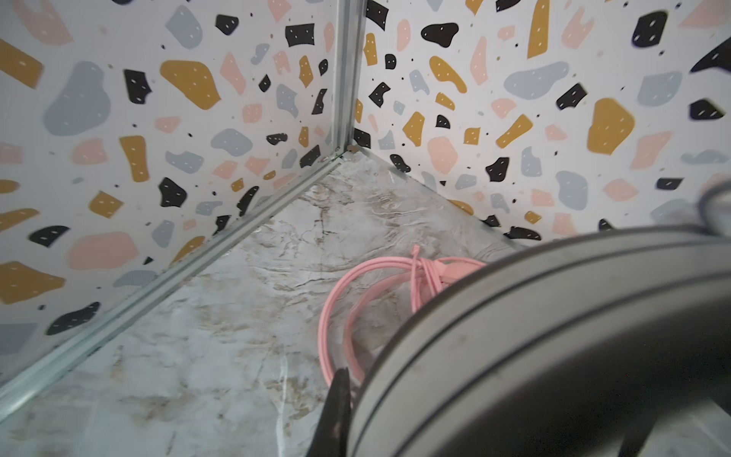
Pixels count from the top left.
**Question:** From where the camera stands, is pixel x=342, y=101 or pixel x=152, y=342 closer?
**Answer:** pixel x=152, y=342

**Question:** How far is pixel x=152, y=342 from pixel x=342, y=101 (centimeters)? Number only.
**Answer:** 43.3

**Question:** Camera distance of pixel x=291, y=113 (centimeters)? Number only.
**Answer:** 41.3

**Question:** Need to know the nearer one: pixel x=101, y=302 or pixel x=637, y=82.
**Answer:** pixel x=637, y=82

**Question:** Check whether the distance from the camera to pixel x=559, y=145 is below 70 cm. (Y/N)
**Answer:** Y.

